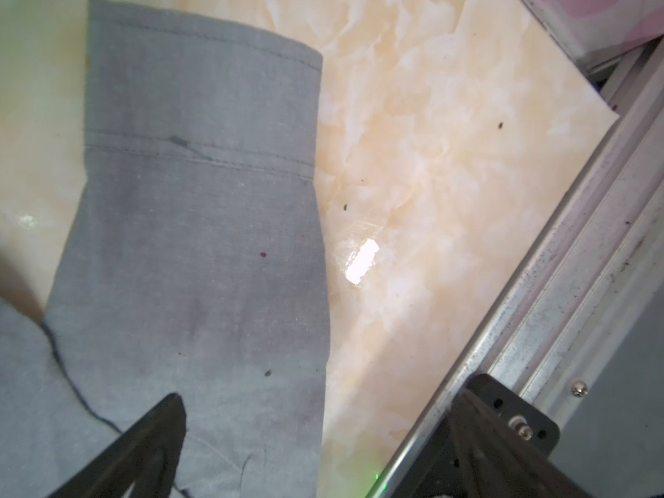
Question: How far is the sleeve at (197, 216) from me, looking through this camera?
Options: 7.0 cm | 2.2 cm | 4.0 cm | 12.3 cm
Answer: 12.3 cm

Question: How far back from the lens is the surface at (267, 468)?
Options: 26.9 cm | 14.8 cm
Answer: 14.8 cm

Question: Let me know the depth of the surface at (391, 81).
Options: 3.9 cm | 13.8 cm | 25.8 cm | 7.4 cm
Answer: 13.8 cm

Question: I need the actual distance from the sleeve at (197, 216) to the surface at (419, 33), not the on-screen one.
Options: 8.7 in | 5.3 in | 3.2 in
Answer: 5.3 in

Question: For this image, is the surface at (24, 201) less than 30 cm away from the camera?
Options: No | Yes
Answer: Yes

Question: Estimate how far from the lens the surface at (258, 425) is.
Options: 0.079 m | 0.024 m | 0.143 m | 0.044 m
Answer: 0.143 m

